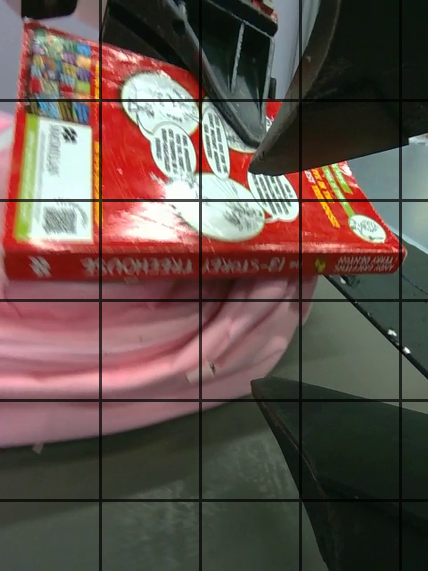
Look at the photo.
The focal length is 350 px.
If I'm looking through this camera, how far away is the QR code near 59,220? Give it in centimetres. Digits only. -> 13.0
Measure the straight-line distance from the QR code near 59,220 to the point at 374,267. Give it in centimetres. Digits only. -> 15.5
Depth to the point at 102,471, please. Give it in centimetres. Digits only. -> 15.7
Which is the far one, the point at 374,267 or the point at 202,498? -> point at 374,267
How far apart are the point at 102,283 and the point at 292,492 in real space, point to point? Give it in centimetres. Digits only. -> 12.4
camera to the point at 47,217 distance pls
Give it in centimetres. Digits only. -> 13.0
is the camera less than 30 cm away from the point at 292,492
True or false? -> true
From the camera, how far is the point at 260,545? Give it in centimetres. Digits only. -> 13.7
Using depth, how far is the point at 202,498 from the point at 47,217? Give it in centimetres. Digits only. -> 13.3
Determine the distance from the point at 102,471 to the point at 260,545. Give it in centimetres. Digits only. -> 7.5
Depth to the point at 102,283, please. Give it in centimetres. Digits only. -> 14.2
